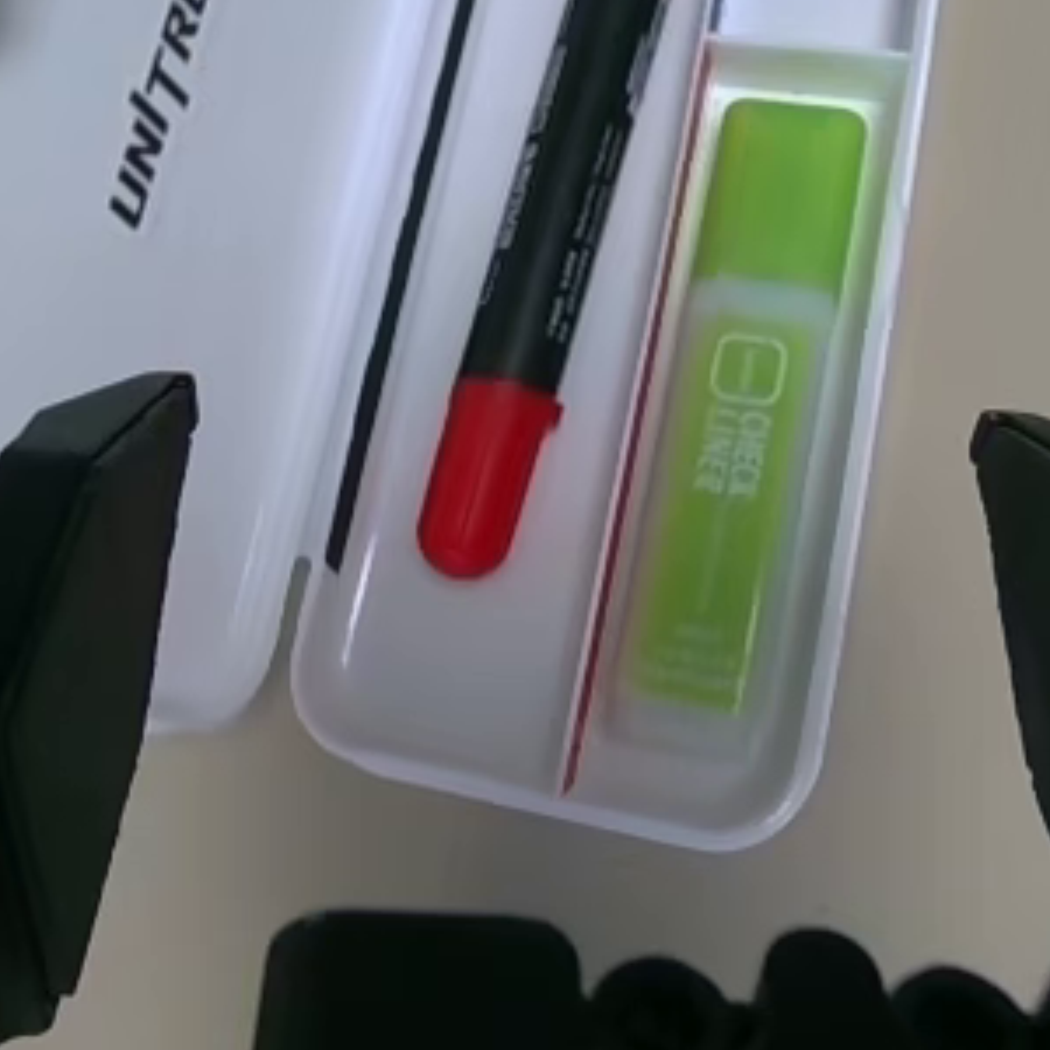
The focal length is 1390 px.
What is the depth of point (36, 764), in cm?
8.3
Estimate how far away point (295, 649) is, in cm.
22.5
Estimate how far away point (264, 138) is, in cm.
22.9
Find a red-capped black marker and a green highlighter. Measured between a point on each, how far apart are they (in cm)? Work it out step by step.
Red-capped black marker: at (505, 404), depth ≈ 22.7 cm
Green highlighter: at (698, 645), depth ≈ 21.4 cm
Offset across the image ≈ 4.8 cm
Depth offset = 22.7 − 21.4 = 1.3 cm
Straight-line distance = √(offset across the image² + depth offset²) = √(4.8² + 1.3²) = 5.0 cm
